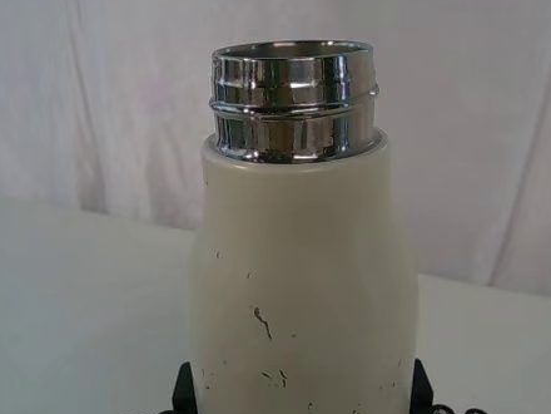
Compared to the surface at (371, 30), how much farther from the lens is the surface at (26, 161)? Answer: The surface at (26, 161) is 31.0 centimeters farther back.
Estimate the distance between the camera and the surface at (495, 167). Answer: 43.7 centimeters or so.
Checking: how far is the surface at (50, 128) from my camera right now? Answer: Somewhere near 70.6 centimeters.
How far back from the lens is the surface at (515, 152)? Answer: The depth is 42.5 centimeters.
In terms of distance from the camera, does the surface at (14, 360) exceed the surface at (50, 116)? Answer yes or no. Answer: No.
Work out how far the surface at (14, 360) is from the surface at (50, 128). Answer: ~42.2 centimeters
